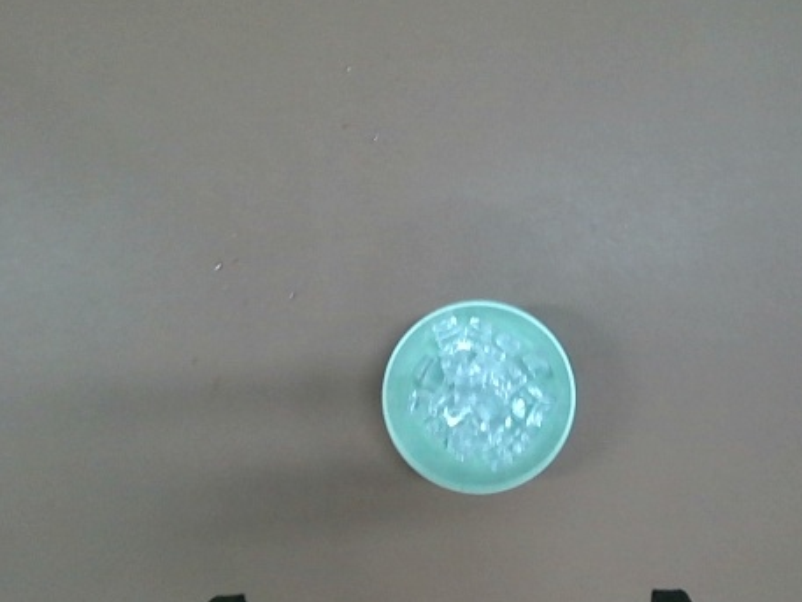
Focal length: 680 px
Could you tell me the width of the bowl? Answer in a sentence. The width across the bowl works out to 137 millimeters.
